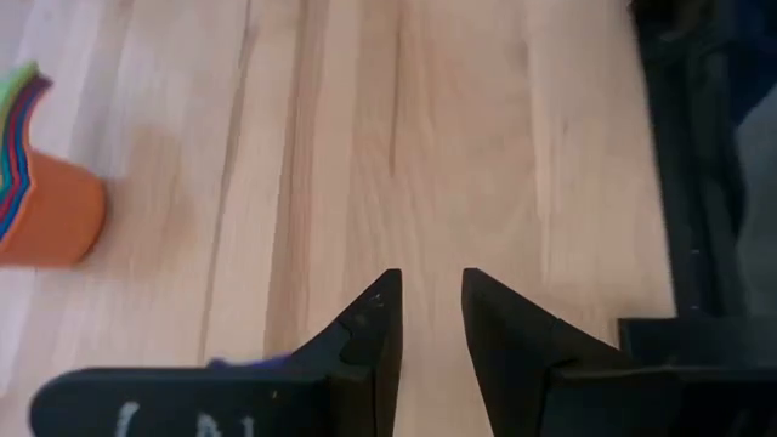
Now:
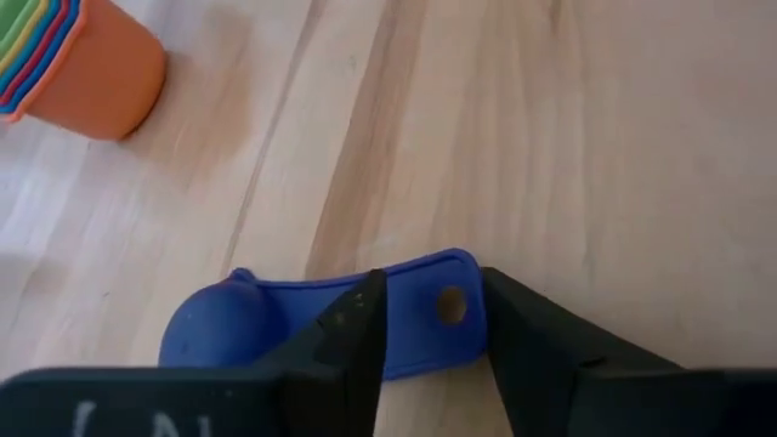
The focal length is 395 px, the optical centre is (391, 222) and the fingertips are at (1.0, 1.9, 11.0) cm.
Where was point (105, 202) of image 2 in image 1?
[69, 321]
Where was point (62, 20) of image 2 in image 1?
[15, 190]
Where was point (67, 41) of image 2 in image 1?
[23, 206]
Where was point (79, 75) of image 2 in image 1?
[34, 227]
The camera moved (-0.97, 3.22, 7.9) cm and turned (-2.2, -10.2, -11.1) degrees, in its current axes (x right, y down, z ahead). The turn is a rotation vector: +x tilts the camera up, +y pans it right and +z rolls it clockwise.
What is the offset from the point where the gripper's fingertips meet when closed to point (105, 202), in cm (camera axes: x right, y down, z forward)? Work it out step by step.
Same point in image 1: (69, 321)
Lens distortion: small
With the camera's turn undone = (69, 321) rotated by (2.2, 10.2, 11.1) degrees = (164, 245)
Shift in x = 164 − 105 = 59 px
Pixels from centre = 164 − 391 = -227 px
Depth = (focal length × move right − pixels from centre × move ahead) / shift = (395 × (-0.97) − (-227) × 7.9) / 59 = (-383.15 − (-1793.3)) / 59 = 1410.15 / 59 = 23.9 cm
Right of the camera ≈ -17.6 cm
Down from the camera ≈ -1.3 cm
Offset = (right, down, depth) − fingertips = (-17.6, -1.3, 23.9) − (1.0, 1.9, 11.0) = (-18.6, -3.2, 12.9) cm
Is that point where the fingertips would close? no
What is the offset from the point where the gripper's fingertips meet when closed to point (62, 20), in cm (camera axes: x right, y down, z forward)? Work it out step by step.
Same point in image 1: (15, 190)
Lens distortion: small
With the camera's turn undone = (15, 190) rotated by (2.2, 10.2, 11.1) degrees = (141, 123)
Shift in y = 123 − 20 = 103 px
Pixels from centre = 123 − 222 = -99 px
Depth = (focal length × move down − pixels from centre × move ahead) / shift = (395 × 3.22 − (-99) × 7.9) / 103 = (1271.9 − (-782.1)) / 103 = 2054 / 103 = 19.9 cm
Right of the camera ≈ -16.8 cm
Down from the camera ≈ -10.3 cm
Offset = (right, down, depth) − fingertips = (-16.8, -10.3, 19.9) − (1.0, 1.9, 11.0) = (-17.8, -12.2, 8.9) cm
Is that point where the fingertips would close? no
